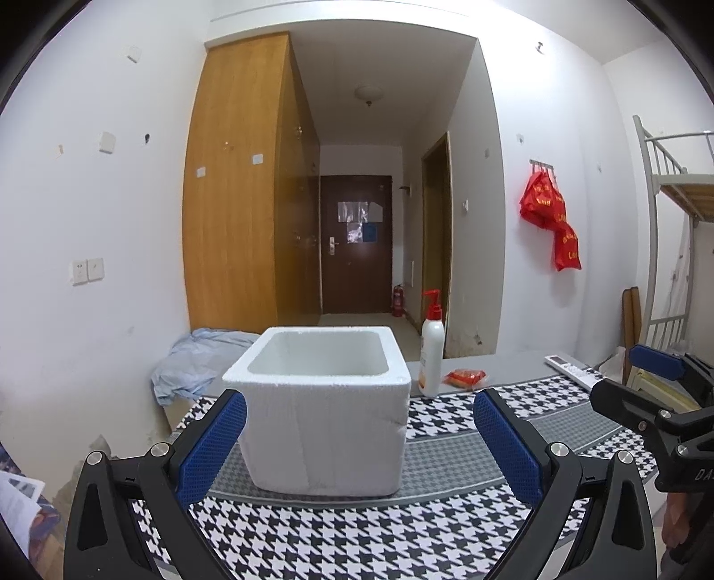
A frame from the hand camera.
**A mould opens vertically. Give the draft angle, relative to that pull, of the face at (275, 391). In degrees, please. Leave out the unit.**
4

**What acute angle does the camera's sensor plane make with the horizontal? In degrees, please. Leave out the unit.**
80

